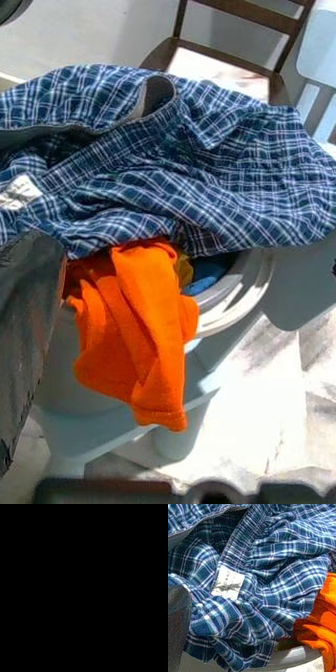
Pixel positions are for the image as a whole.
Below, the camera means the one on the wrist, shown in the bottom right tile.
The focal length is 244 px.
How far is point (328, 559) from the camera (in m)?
0.286
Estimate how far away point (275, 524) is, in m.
0.303
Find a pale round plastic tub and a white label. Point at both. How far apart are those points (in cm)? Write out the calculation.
Pale round plastic tub: pixel (294, 652), depth ≈ 24.6 cm
White label: pixel (228, 585), depth ≈ 23.0 cm
Offset in the image plane ≈ 9.4 cm
Depth offset = 24.6 - 23.0 = 1.6 cm
Straight-line distance = √(offset in the image plane² + depth offset²) = √(9.4² + 1.6²) = 9.5 cm
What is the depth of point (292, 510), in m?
0.419
